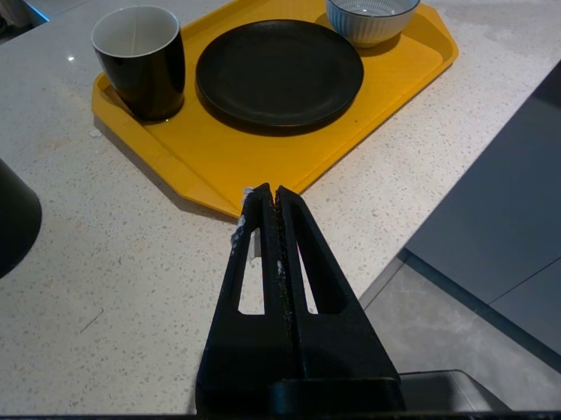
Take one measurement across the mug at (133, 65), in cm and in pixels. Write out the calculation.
True size ≈ 8.1 cm
Endpoints: (104, 70), (184, 57)
Apparent size = √((184 − 104)² + (70 − 57)²) = 81 px
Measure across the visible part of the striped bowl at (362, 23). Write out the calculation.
True size ≈ 9.1 cm
Endpoints: (331, 23), (407, 23)
Apparent size = 407 − 331 = 76 px
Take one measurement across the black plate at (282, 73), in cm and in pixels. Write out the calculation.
True size ≈ 20.1 cm
Endpoints: (196, 73), (363, 73)
Apparent size = 363 − 196 = 167 px
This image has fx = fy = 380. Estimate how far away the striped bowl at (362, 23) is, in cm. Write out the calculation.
Depth = focal length × true size / apparent size = 380 × 9.1 / 76 = 45.5 cm
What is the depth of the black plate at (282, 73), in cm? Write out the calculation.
Depth = focal length × true size / apparent size = 380 × 20.1 / 167 = 45.7 cm
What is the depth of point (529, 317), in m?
0.967
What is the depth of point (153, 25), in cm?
41.0
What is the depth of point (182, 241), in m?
0.364
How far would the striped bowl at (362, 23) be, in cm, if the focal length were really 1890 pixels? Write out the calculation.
Depth = focal length × true size / apparent size = 1890 × 9.1 / 76 = 226.3 cm
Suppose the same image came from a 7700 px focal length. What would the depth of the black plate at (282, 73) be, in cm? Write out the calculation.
Depth = focal length × true size / apparent size = 7700 × 20.1 / 167 = 926.8 cm
